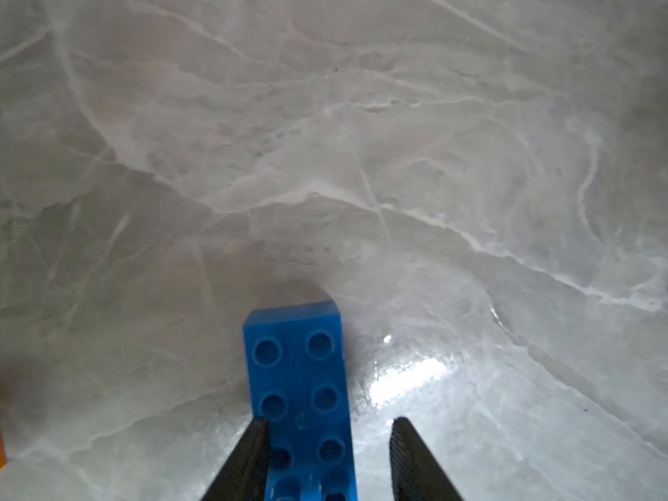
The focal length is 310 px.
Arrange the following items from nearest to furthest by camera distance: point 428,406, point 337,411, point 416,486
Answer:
point 416,486
point 337,411
point 428,406

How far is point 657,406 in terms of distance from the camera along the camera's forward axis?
13.7 cm

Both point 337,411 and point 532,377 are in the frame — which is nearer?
point 337,411

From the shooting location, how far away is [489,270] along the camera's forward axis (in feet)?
0.414

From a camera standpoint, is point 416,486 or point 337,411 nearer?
point 416,486

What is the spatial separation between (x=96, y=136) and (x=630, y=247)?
0.209 m

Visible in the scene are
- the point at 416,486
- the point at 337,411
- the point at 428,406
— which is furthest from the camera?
the point at 428,406

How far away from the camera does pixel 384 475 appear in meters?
0.126

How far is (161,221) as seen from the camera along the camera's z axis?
11.2 cm

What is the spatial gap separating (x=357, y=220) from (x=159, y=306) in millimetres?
78

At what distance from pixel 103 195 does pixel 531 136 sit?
0.160 m

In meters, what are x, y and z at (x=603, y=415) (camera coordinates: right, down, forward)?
(0.115, 0.066, 0.135)

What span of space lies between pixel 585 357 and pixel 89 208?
200 mm

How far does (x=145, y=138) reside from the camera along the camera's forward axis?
0.110 m

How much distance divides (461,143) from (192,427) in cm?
14.3

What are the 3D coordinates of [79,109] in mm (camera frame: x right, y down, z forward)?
(-87, -45, 108)

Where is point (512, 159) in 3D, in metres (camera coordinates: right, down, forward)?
(0.070, -0.033, 0.125)

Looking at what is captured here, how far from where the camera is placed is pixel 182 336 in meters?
0.115

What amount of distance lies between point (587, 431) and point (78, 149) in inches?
8.81

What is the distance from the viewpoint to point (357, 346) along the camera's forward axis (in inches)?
4.80

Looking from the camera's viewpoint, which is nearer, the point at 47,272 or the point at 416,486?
the point at 416,486

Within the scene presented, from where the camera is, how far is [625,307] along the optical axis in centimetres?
13.3

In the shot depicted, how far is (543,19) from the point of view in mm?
124
